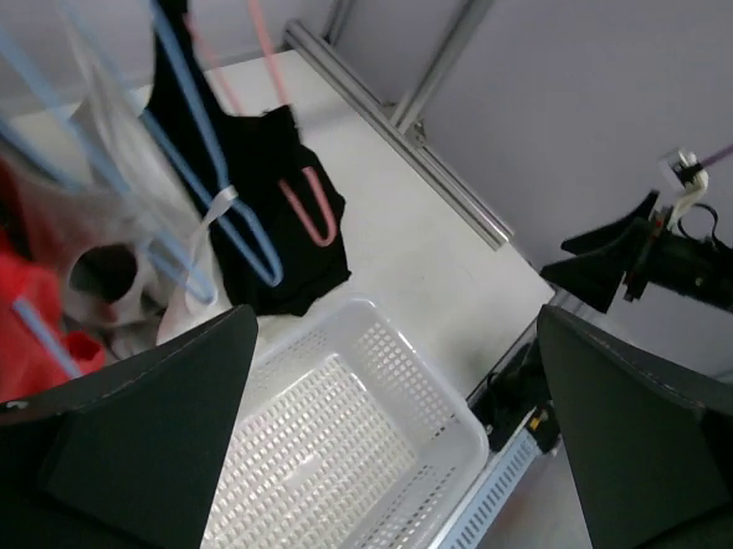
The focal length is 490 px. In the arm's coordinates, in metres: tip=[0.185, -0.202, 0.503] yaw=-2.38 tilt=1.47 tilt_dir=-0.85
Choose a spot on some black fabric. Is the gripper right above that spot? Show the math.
Black fabric: at (264, 150)
Spot straight below the gripper: (224, 498)
Gap right in the picture ≈ -0.042 m (measured parallel to the ground, though from here the point appears right of the landing spot)
Gap up in the picture ≈ 0.232 m
Picture right, in the arm's axes = (cos(yaw), sin(yaw)) = (cos(-2.38), sin(-2.38)) = (-0.724, -0.690)
Picture up, in the arm's axes = (-sin(yaw), cos(yaw)) = (0.690, -0.724)
Move = gap right · picture right + gap up · picture up = -0.042 · (-0.724, -0.690) + 0.232 · (0.690, -0.724) = (0.190, -0.139) m
Goal = tip + move = (0.185, -0.202) + (0.190, -0.139) = (0.375, -0.341) m
Length of the move = √(0.190² + (-0.139)²) = 0.235 m
Lined up (within 0.02 m)? 0.235 ≥ 0.02, so no
